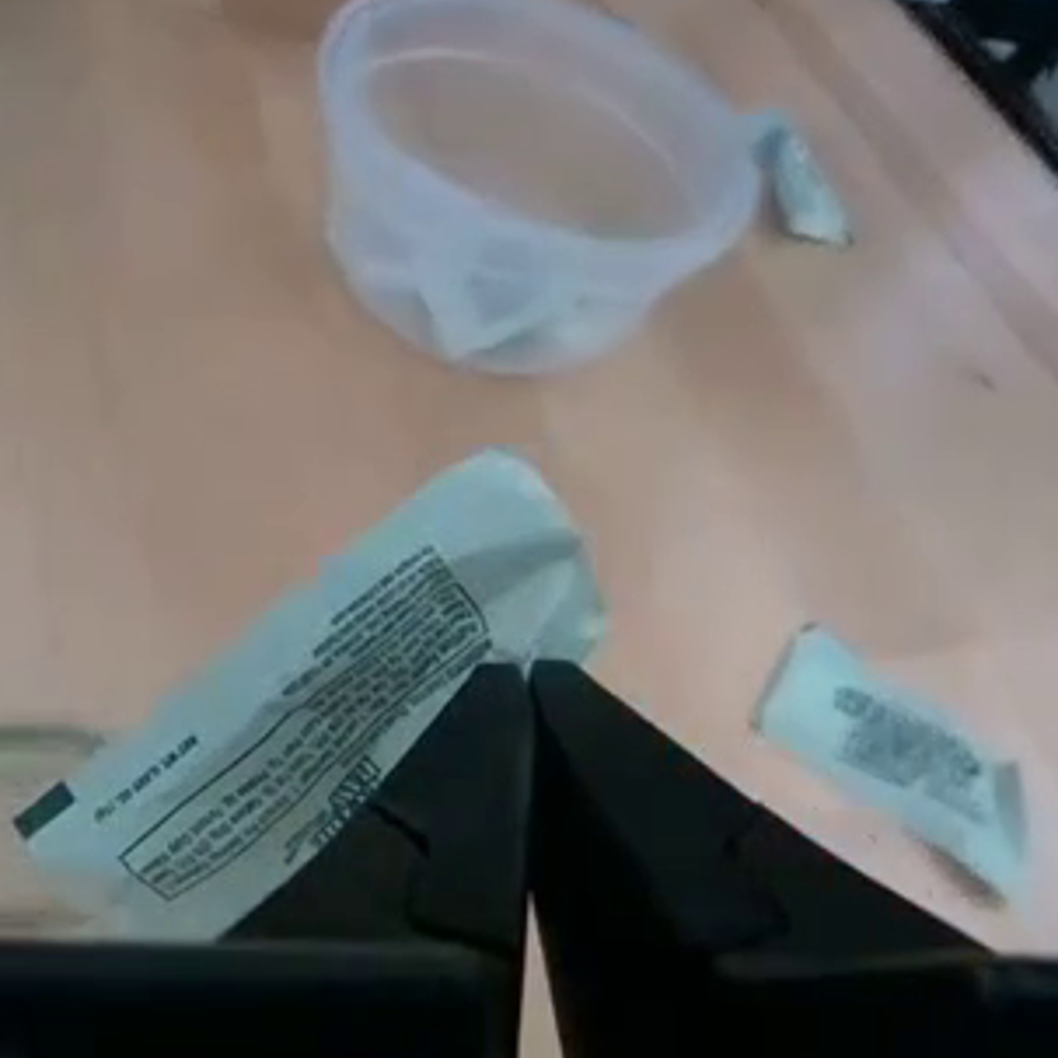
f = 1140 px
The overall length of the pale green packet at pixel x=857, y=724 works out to 62 mm.
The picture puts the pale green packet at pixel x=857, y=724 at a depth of 245 mm.
